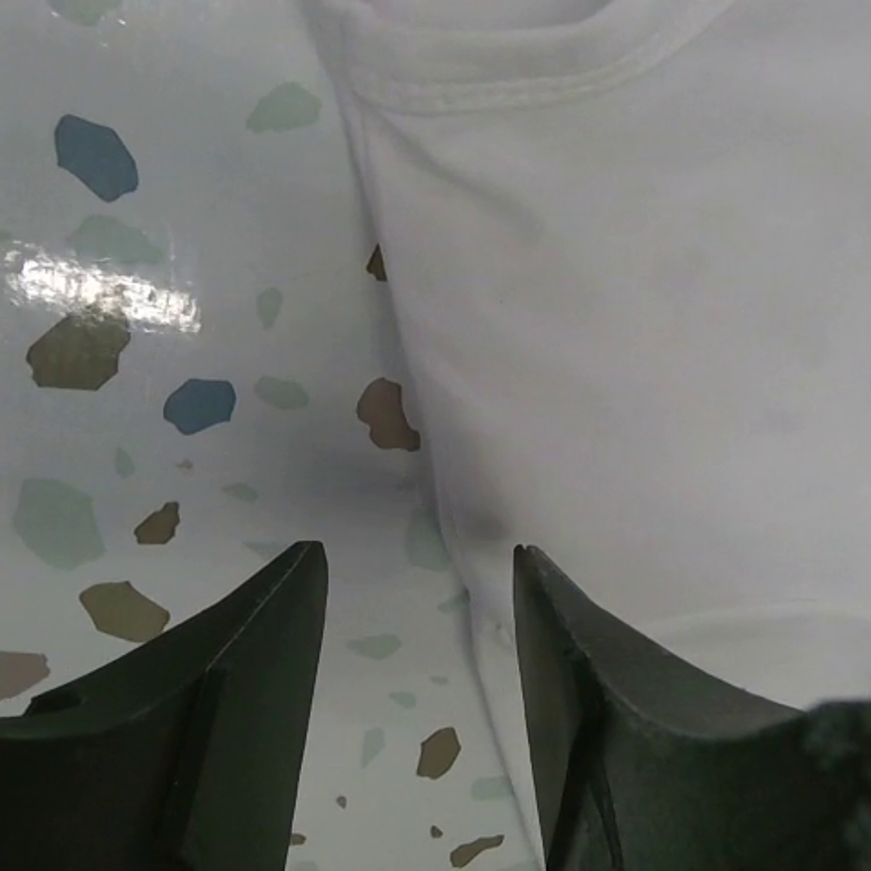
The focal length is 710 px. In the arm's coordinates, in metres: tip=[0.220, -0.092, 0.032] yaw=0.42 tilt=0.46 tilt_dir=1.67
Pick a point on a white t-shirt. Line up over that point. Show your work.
White t-shirt: pixel (704, 240)
Going straight down, the gripper lands at: (405, 503)
Error right in the image ~ 0.068 m
Error up in the image ~ 0.062 m
Image right, in the arm's axes = (cos(yaw), sin(yaw)) = (cos(0.42), sin(0.42)) = (0.913, 0.408)
Image up, in the arm's axes = (-sin(yaw), cos(yaw)) = (-0.408, 0.913)
Move = error right * image right + error up * image up = 0.068 * (0.913, 0.408) + 0.062 * (-0.408, 0.913) = (0.037, 0.084) m
New position = tip + move = (0.220, -0.092) + (0.037, 0.084) = (0.257, -0.008) m
Distance to move = sqrt(0.037**2 + 0.084**2) = 0.092 m
Lined up already (within 0.02 m)? 0.092 >= 0.02, so no
